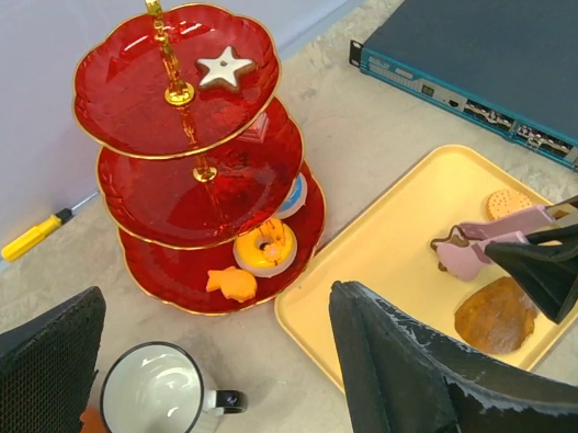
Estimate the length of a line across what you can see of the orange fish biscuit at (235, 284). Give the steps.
Physical size ≈ 5.6 cm
Opposite edges: (208, 276), (256, 290)
Apparent size = sqrt((256 - 208)^2 + (290 - 276)^2) = 50 px
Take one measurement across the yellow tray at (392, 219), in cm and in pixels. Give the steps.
Physical size ≈ 13.9 cm
Opposite edges: (364, 211), (455, 307)
Apparent size = sqrt((455 - 364)^2 + (307 - 211)^2) = 132 px
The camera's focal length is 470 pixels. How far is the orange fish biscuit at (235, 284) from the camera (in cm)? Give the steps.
Depth = focal length * physical size / apparent size = 470 * 5.6 / 50 = 52.6 cm
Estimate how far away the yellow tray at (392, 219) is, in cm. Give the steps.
Depth = focal length * physical size / apparent size = 470 * 13.9 / 132 = 49.5 cm
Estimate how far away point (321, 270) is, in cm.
51.7
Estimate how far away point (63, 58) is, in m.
0.49
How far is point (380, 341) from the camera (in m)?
0.10
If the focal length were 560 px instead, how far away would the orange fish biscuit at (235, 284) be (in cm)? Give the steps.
Depth = focal length * physical size / apparent size = 560 * 5.6 / 50 = 62.7 cm
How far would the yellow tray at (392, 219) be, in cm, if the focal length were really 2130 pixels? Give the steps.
Depth = focal length * physical size / apparent size = 2130 * 13.9 / 132 = 224.3 cm
